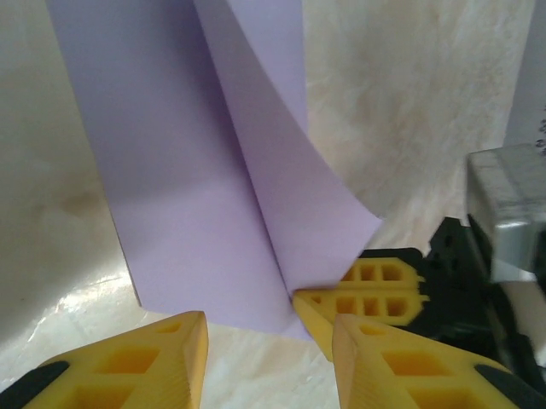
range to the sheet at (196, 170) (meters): 0.122
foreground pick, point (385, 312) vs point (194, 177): point (194, 177)
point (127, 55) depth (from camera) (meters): 0.096
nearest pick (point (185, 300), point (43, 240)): point (43, 240)
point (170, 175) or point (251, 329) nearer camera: point (170, 175)
